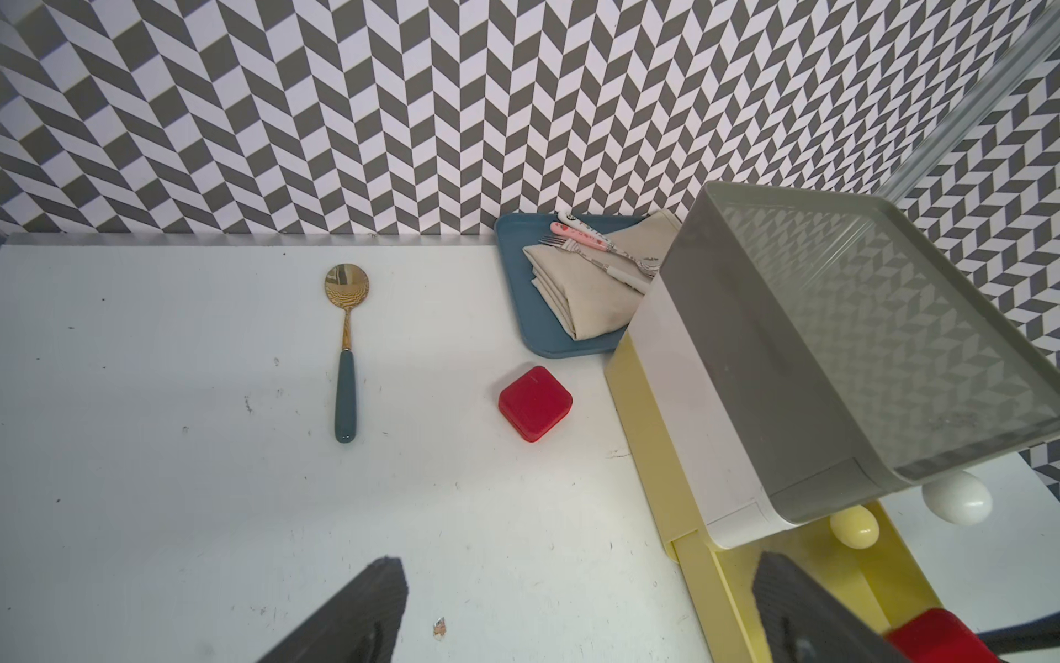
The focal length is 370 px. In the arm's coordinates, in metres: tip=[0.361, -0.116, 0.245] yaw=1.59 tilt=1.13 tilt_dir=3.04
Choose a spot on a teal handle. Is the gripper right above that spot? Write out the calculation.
Teal handle: at (346, 398)
Where the gripper would land: (484, 619)
Error right in the picture ≈ -0.140 m
Error up in the picture ≈ 0.152 m
Picture right, in the arm's axes = (cos(yaw), sin(yaw)) = (cos(1.59), sin(1.59)) = (-0.019, 1.000)
Picture up, in the arm's axes = (-sin(yaw), cos(yaw)) = (-1.000, -0.019)
Move = error right · picture right + error up · picture up = -0.140 · (-0.019, 1.000) + 0.152 · (-1.000, -0.019) = (-0.149, -0.143) m
New position = tip + move = (0.361, -0.116) + (-0.149, -0.143) = (0.212, -0.259) m
Length of the move = √((-0.149)² + (-0.143)²) = 0.207 m
Lined up (within 0.02 m)? 0.207 ≥ 0.02, so no
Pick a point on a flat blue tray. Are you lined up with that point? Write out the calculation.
Flat blue tray: at (517, 269)
Where the gripper would land: (484, 619)
Error right in the picture ≈ 0.003 m
Error up in the picture ≈ 0.349 m
Picture right, in the arm's axes = (cos(yaw), sin(yaw)) = (cos(1.59), sin(1.59)) = (-0.019, 1.000)
Picture up, in the arm's axes = (-sin(yaw), cos(yaw)) = (-1.000, -0.019)
Move = error right · picture right + error up · picture up = 0.003 · (-0.019, 1.000) + 0.349 · (-1.000, -0.019) = (-0.349, -0.004) m
New position = tip + move = (0.361, -0.116) + (-0.349, -0.004) = (0.012, -0.120) m
Length of the move = √((-0.349)² + (-0.004)²) = 0.349 m
Lined up (within 0.02 m)? 0.349 ≥ 0.02, so no
